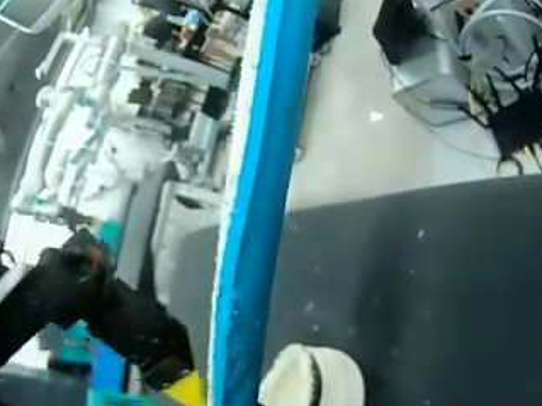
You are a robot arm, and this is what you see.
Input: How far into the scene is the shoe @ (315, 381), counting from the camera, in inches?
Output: 9.2 in.
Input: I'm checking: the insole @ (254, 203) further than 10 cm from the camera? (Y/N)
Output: N.
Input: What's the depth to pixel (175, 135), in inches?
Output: 134.6 in.
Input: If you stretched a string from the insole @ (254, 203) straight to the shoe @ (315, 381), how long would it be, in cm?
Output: 21.3 cm.
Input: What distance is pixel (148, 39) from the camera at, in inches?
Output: 74.8 in.
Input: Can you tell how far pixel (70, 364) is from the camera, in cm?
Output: 162.2 cm.
